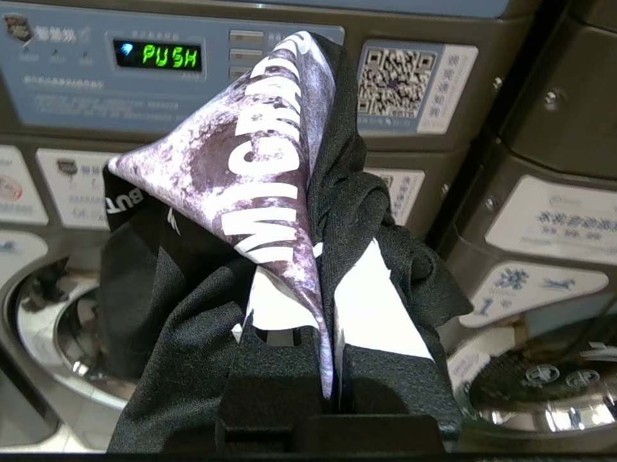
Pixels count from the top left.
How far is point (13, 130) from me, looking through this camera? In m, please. 0.37 m
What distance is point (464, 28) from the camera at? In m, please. 0.35 m
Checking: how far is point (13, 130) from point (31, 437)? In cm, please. 99 cm
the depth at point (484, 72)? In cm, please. 39 cm
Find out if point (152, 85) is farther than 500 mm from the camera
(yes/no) No
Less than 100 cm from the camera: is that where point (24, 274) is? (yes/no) Yes
